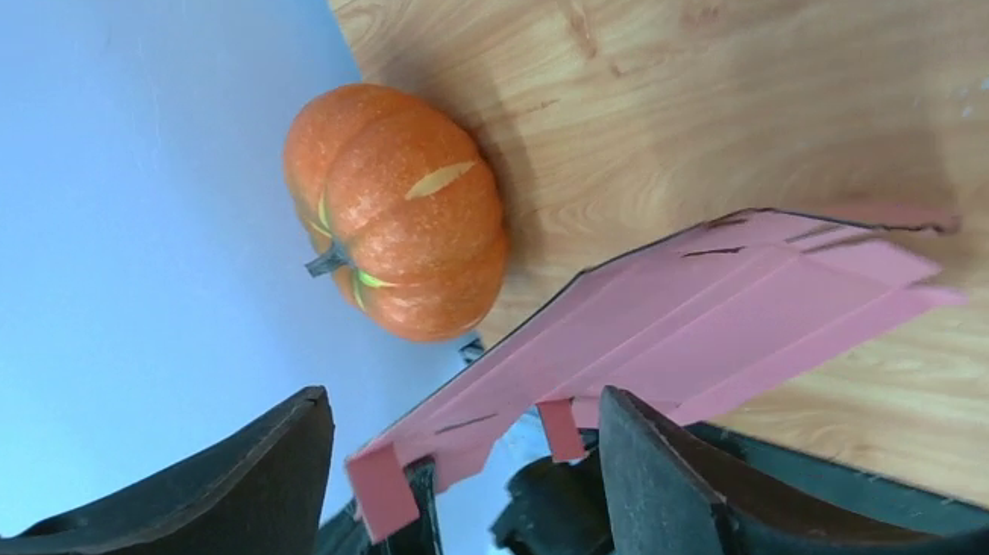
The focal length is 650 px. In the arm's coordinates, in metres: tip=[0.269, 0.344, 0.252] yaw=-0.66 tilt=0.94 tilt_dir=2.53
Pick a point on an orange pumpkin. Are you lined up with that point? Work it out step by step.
Orange pumpkin: at (389, 178)
Going straight down, the gripper lands at: (983, 62)
Error right in the image: about -0.261 m
Error up in the image: about -0.172 m
Image right, in the arm's axes = (cos(yaw), sin(yaw)) = (cos(-0.66), sin(-0.66)) = (0.790, -0.613)
Image up, in the arm's axes = (-sin(yaw), cos(yaw)) = (0.613, 0.790)
Move = error right * image right + error up * image up = -0.261 * (0.790, -0.613) + (-0.172) * (0.613, 0.790) = (-0.312, 0.024) m
Goal = tip + move = (0.269, 0.344) + (-0.312, 0.024) = (-0.043, 0.368) m
Length of the move = sqrt((-0.312)^2 + 0.024^2) = 0.313 m
Lined up (within 0.02 m)? 0.313 >= 0.02, so no
